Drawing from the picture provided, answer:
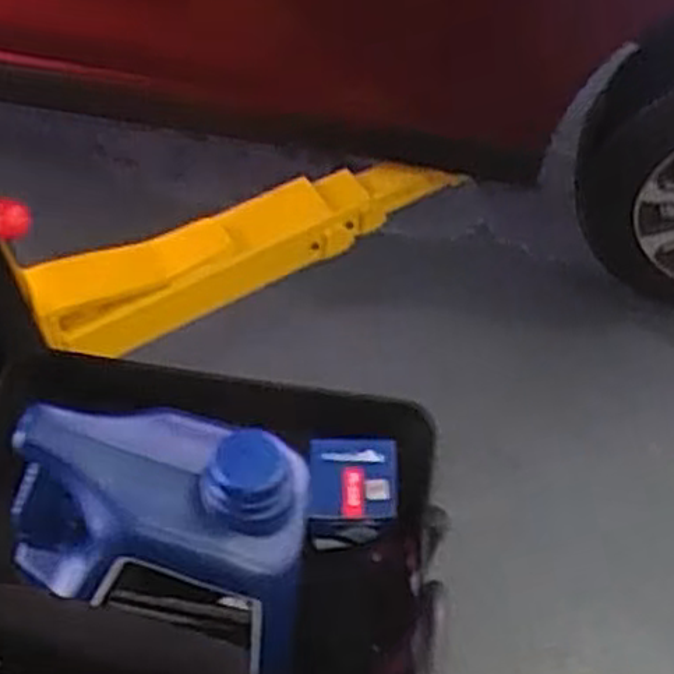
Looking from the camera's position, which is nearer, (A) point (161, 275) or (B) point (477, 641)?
(A) point (161, 275)

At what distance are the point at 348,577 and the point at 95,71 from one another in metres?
1.010

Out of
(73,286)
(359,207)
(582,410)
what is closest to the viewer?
(73,286)

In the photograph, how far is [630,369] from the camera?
1870 millimetres

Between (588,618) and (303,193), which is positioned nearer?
(303,193)

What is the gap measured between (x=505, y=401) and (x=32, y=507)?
141.8 cm

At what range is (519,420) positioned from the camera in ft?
6.429

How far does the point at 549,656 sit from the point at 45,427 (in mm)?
1691

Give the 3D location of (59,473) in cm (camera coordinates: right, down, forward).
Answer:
(-17.2, 8.4, 57.8)

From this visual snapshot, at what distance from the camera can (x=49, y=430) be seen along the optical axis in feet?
1.885

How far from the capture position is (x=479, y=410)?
196.6cm

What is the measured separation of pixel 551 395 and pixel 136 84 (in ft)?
3.347

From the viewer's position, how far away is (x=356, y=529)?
30.07 inches

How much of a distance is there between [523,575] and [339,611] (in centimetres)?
133.6

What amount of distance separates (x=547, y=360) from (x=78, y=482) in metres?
1.473

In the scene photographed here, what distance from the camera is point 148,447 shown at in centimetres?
58.7

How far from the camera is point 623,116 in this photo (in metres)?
1.349

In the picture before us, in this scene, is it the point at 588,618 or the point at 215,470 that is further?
the point at 588,618

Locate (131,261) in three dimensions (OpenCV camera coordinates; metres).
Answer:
(-0.292, -0.107, 1.333)

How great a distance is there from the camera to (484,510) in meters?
1.976

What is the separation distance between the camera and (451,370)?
77.51 inches

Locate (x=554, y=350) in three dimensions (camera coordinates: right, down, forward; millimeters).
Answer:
(438, 28, 1908)

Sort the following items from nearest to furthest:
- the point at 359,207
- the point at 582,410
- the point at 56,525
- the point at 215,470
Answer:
the point at 215,470, the point at 56,525, the point at 359,207, the point at 582,410
